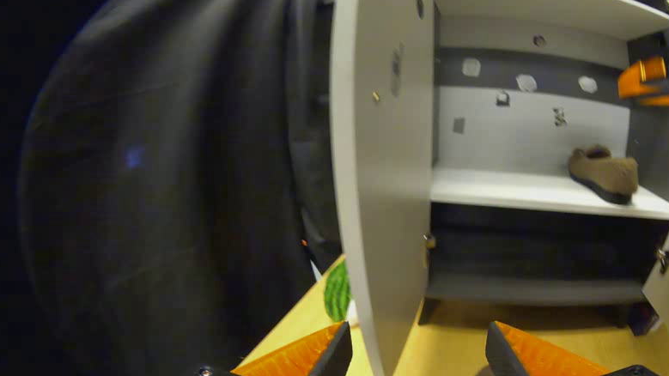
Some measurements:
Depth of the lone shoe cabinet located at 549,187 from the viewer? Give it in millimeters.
Approximately 336mm.
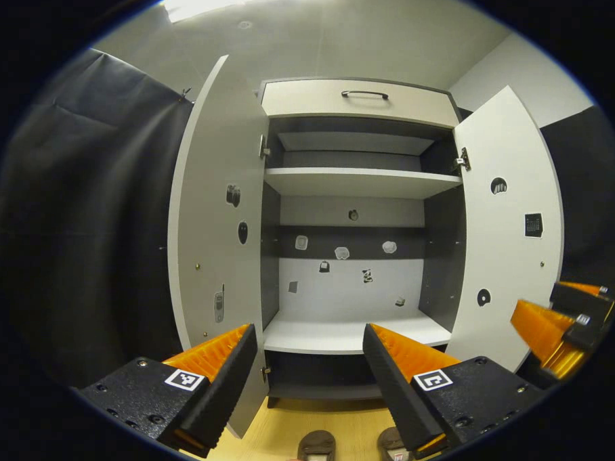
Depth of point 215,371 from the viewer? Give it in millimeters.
Approximately 81mm.
